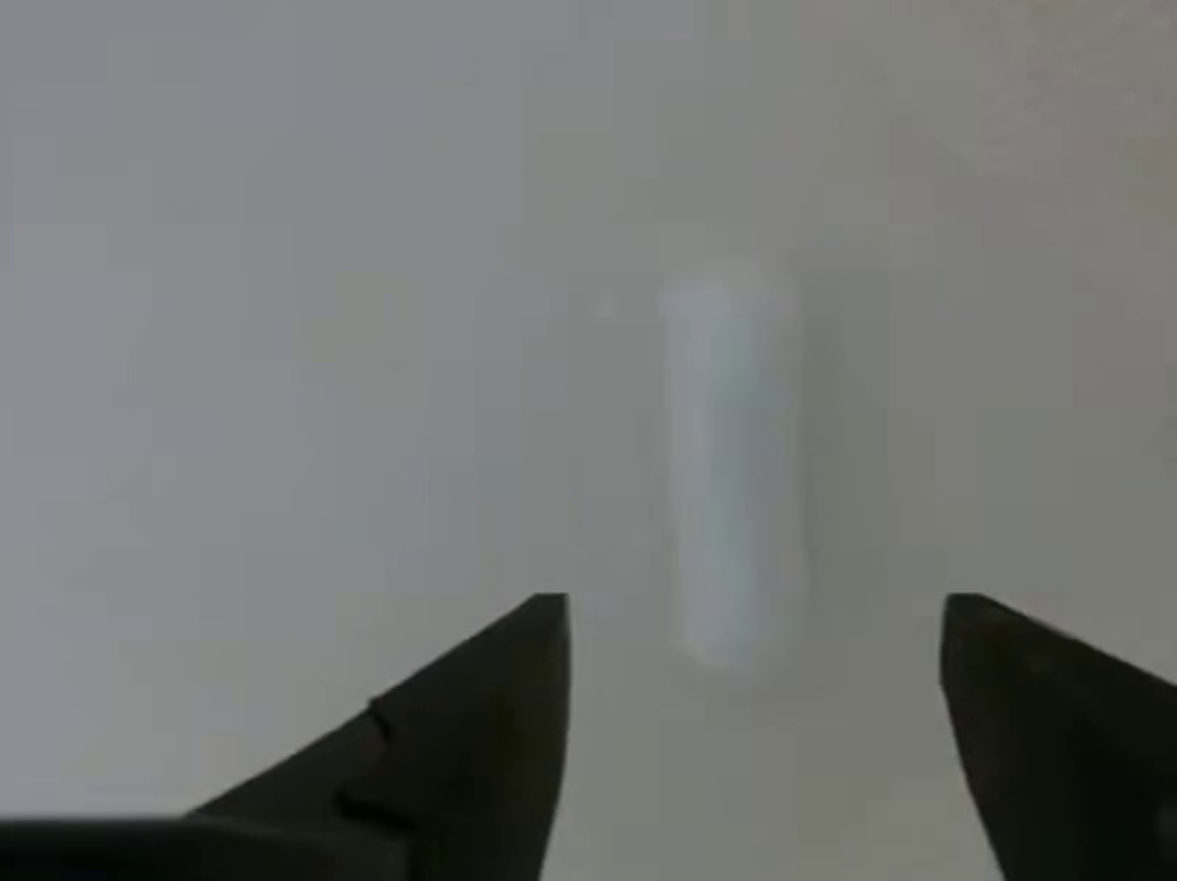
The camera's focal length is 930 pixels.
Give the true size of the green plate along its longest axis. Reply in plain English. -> I can't find the green plate in this picture.
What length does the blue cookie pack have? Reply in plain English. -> There isn't a blue cookie pack in this view.
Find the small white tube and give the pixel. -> (741, 467)
